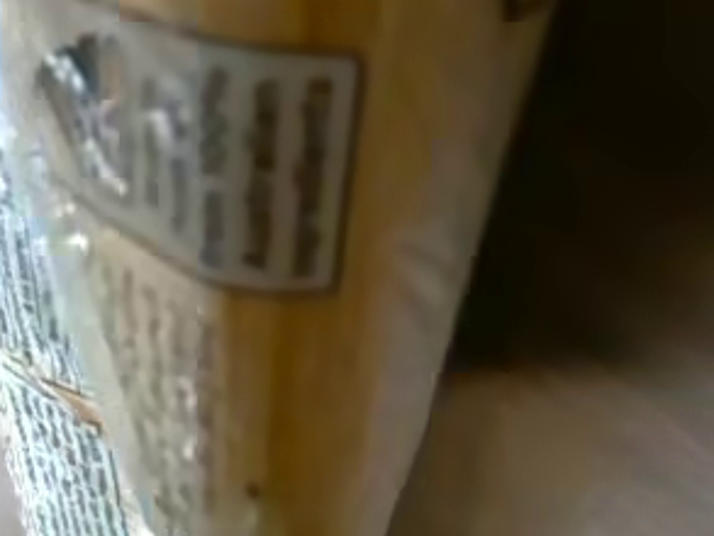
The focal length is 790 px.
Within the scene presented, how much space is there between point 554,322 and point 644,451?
17mm

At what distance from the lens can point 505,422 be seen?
99 millimetres

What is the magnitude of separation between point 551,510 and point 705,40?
0.189 ft

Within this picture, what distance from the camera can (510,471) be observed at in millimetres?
101

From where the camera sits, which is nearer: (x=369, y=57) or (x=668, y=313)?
(x=369, y=57)

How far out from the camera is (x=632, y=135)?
76mm

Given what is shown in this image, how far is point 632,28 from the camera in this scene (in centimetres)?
7.3

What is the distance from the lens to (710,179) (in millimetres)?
74

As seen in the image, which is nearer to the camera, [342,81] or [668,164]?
[342,81]

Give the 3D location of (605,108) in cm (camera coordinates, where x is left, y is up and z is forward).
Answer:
(-2.3, 1.5, 7.7)

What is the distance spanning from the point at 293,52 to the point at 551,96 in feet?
0.12

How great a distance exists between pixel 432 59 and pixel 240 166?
15 mm

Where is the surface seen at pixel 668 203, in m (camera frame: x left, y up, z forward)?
(-0.029, 0.006, 0.077)

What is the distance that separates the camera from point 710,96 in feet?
0.23

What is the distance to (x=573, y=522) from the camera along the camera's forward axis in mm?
99

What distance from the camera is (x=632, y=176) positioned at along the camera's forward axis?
78mm

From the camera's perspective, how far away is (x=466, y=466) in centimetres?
10.5

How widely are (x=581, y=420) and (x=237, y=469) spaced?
0.05 m

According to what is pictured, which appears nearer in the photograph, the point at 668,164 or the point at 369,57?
the point at 369,57

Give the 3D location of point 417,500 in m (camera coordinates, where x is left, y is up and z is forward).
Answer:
(-0.009, -0.033, 0.114)
